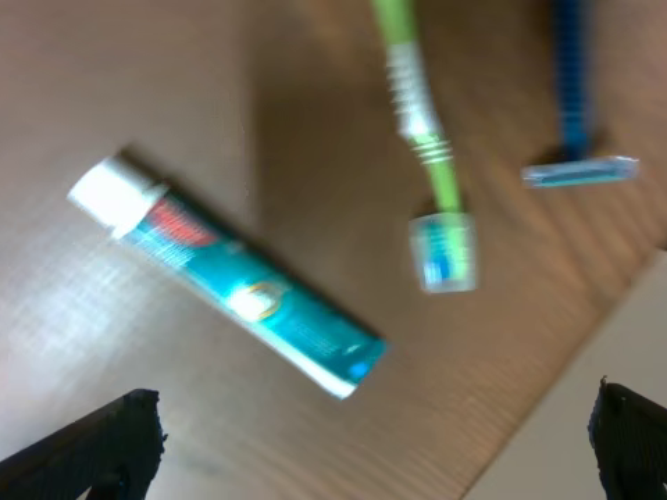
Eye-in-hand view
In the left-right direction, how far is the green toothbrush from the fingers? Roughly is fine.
35 millimetres right
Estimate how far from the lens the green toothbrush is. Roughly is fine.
Around 207 millimetres
